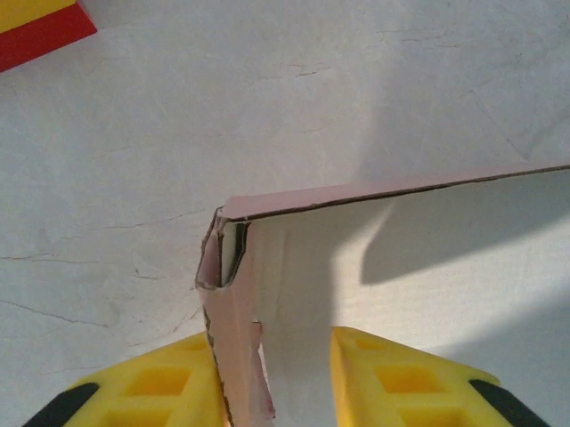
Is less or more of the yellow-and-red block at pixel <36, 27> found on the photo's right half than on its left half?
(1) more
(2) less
2
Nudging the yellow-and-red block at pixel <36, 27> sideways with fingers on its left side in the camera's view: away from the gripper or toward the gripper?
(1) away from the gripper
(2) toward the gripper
2
